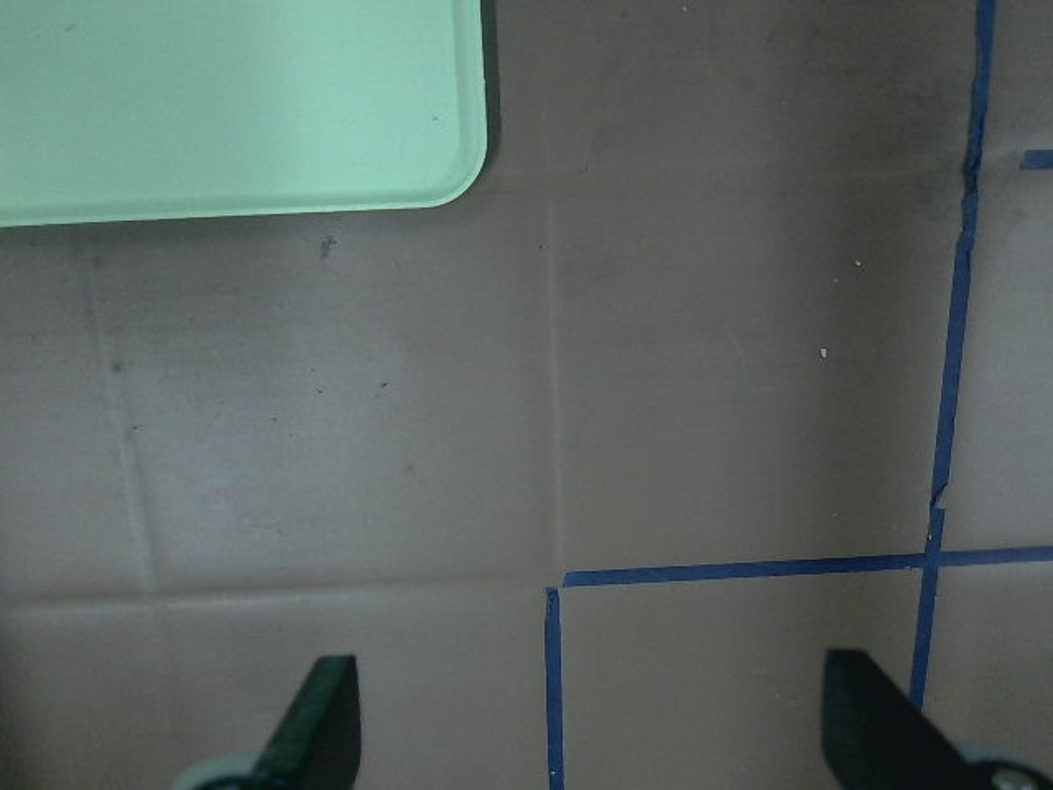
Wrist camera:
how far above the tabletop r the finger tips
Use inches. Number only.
11.3

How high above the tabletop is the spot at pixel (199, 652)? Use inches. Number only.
0.0

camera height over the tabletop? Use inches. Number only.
16.7

